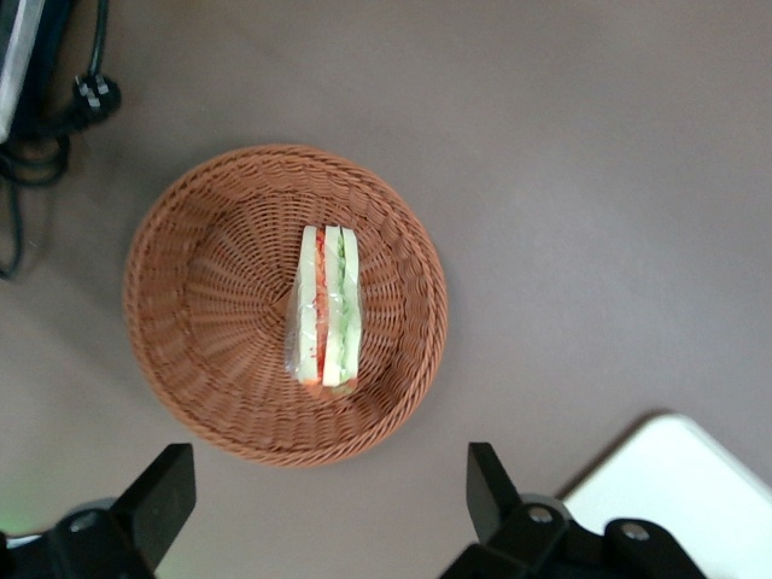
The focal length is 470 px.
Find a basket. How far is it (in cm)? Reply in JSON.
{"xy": [205, 302], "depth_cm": 46.0}
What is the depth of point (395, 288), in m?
0.448
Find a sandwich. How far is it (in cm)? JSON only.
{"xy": [327, 306], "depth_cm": 37.3}
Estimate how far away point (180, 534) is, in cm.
52.7
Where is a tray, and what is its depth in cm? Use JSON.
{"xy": [682, 483], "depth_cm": 47.9}
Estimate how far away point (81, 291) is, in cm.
48.1
